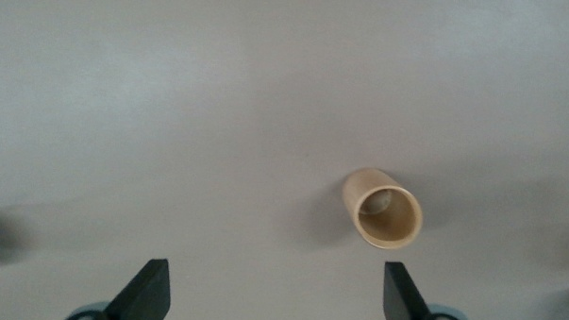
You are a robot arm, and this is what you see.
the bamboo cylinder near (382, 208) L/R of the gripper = right
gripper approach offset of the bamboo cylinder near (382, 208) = 37.6 cm
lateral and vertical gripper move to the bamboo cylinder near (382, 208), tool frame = right: 13.2 cm, down: 9.1 cm
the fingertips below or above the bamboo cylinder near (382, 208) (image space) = below
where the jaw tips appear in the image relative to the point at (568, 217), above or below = below
